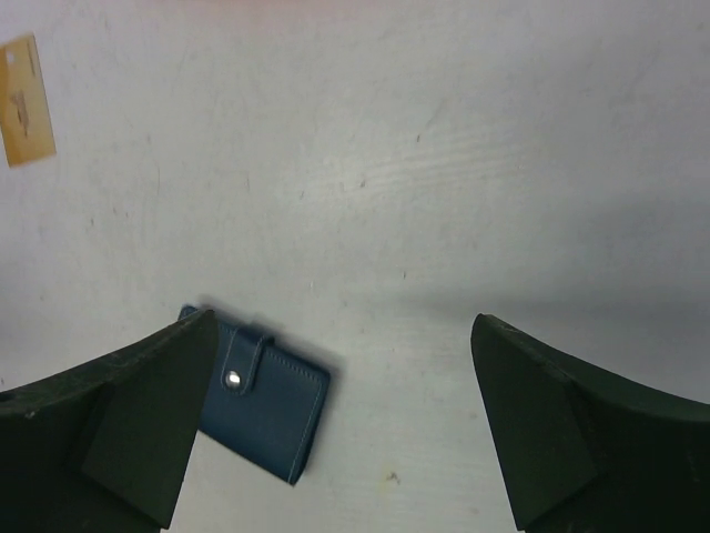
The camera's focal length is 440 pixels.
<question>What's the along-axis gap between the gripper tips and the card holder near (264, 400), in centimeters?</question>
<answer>1.9 centimeters.</answer>
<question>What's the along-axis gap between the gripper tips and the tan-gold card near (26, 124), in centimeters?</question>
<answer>20.0 centimeters.</answer>
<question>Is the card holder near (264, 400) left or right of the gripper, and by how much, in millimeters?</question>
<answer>Left by 47 millimeters.</answer>
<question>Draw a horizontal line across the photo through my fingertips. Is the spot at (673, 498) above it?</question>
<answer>No.</answer>
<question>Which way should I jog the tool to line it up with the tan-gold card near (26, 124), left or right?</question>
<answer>Left.</answer>
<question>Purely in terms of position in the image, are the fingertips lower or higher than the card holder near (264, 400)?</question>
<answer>Higher.</answer>
